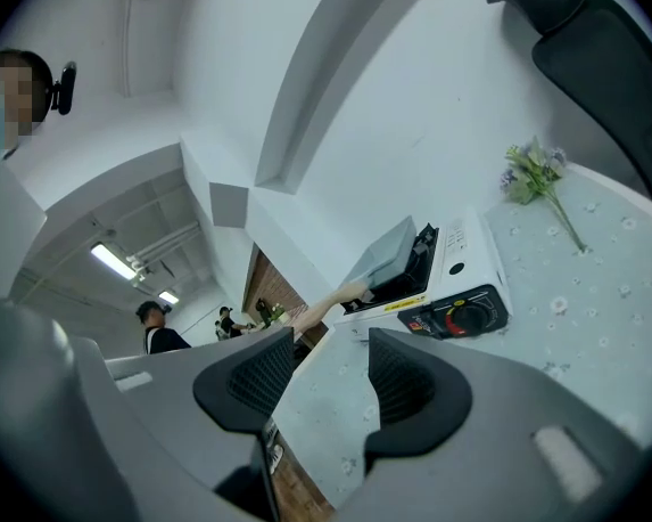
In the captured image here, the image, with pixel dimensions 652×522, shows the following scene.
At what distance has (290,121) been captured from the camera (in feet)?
1.833

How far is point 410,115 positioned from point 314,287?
82.6cm

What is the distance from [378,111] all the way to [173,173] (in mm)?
2565

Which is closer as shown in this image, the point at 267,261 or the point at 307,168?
the point at 307,168

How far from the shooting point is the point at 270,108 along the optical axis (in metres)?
0.460

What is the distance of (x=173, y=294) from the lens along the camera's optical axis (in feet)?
12.687

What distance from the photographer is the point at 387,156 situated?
1.585 feet

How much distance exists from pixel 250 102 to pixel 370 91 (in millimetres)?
463

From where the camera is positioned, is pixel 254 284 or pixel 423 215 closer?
pixel 423 215

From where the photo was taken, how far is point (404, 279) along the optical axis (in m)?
0.268

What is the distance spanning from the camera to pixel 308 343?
7.663ft

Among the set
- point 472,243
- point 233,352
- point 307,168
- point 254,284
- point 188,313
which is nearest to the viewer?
point 233,352

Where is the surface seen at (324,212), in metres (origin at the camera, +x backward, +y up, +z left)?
(-0.800, 0.232, 0.006)

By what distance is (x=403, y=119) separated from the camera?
384 millimetres

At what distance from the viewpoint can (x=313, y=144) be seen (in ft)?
2.020

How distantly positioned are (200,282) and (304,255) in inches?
212.30

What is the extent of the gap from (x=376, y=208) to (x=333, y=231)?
0.882ft

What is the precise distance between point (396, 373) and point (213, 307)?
5.865 m

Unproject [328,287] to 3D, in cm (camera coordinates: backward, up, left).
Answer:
(-80.5, -12.6, -1.1)

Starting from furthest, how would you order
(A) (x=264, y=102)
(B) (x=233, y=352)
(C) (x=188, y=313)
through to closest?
(C) (x=188, y=313), (A) (x=264, y=102), (B) (x=233, y=352)

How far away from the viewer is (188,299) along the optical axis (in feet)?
14.328

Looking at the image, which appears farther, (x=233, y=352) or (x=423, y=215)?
(x=423, y=215)

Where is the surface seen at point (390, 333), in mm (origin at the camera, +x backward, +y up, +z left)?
(-100, -45, -40)
